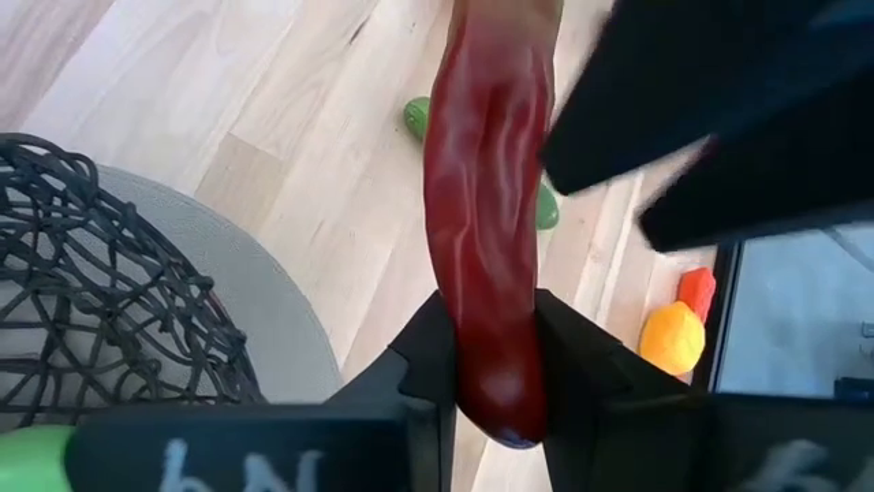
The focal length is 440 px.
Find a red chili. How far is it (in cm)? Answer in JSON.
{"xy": [490, 205], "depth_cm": 9.7}
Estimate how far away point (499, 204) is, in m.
0.10
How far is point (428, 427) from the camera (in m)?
0.06
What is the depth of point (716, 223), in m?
0.09
